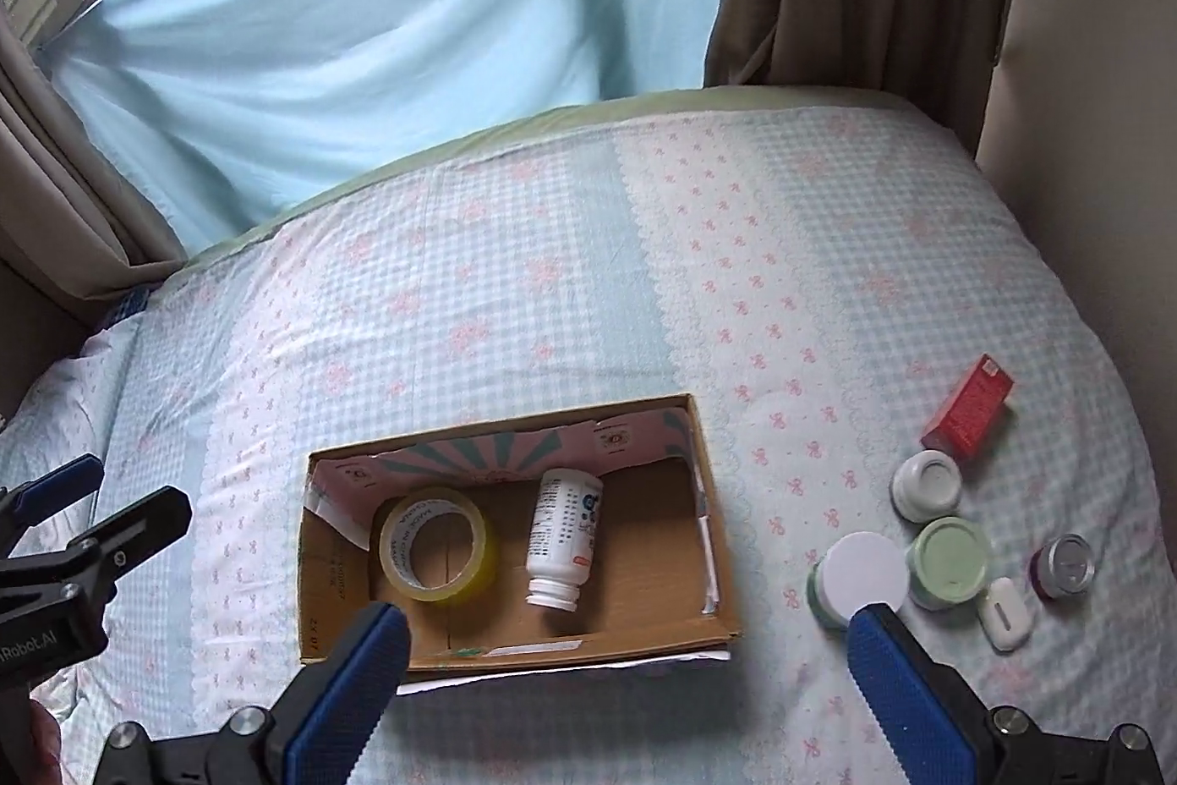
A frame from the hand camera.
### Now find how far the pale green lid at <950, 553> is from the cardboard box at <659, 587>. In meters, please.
0.233

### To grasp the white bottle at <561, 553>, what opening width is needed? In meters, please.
0.047

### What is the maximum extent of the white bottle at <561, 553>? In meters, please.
0.105

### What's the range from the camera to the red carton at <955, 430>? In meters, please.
0.367

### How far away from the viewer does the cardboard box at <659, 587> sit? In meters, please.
0.396

